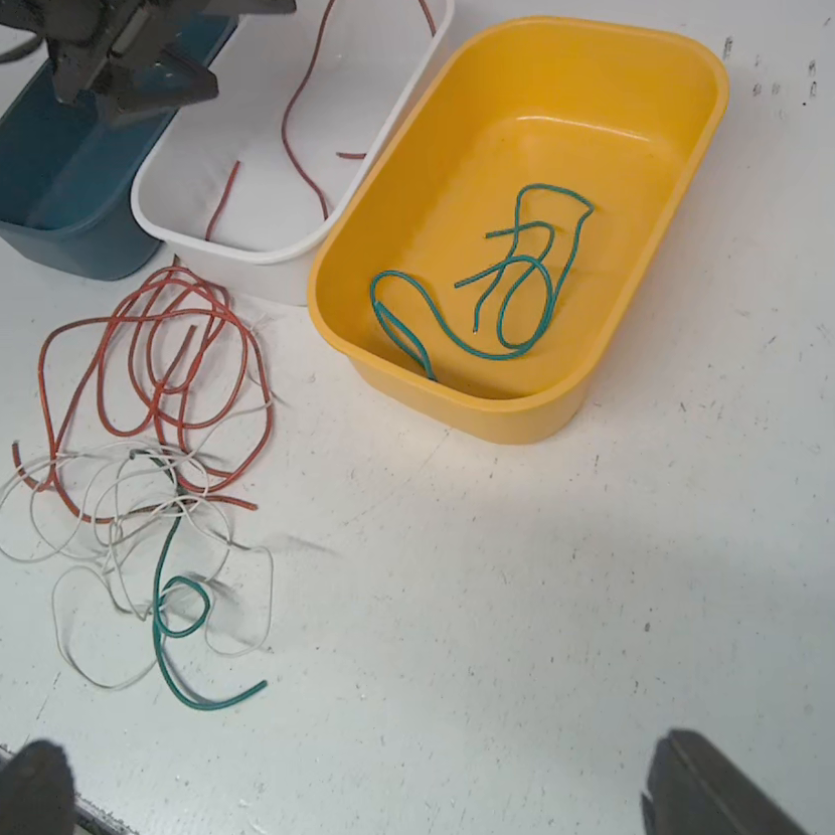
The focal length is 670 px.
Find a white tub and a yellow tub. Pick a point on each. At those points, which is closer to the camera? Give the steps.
White tub: at (381, 50), depth ≈ 55.7 cm
Yellow tub: at (582, 105), depth ≈ 43.2 cm
Compare the depths: 43.2 < 55.7
Closer: yellow tub
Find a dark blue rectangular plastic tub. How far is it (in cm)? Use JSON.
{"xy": [45, 180], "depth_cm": 59.3}
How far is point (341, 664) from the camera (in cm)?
33.6
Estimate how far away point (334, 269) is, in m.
0.391
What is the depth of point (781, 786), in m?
0.255
